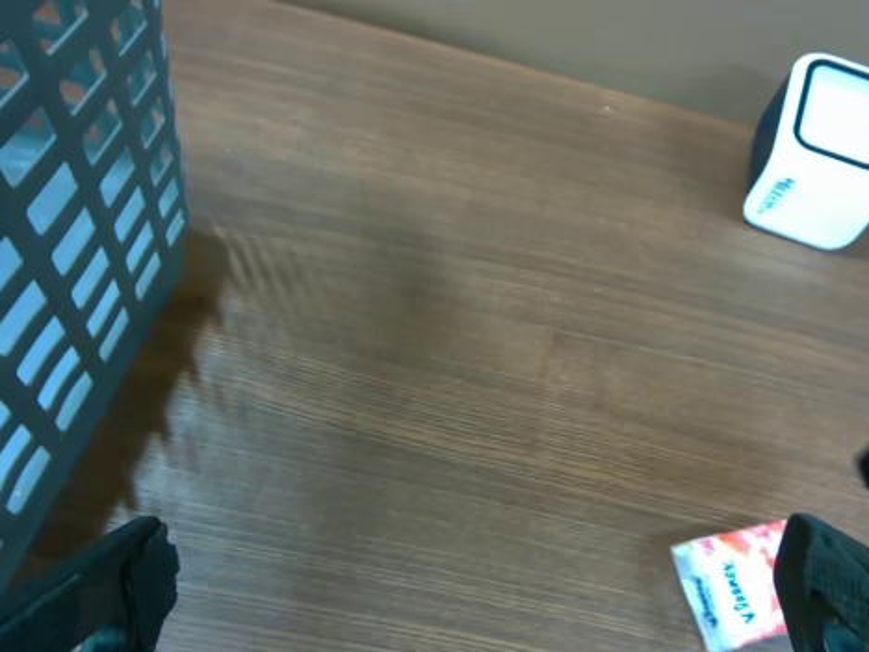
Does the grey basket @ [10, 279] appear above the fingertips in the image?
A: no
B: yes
B
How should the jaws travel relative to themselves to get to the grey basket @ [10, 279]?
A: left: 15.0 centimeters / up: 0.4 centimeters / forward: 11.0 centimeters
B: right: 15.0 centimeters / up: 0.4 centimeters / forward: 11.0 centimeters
A
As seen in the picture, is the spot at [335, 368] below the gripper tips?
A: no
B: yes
A
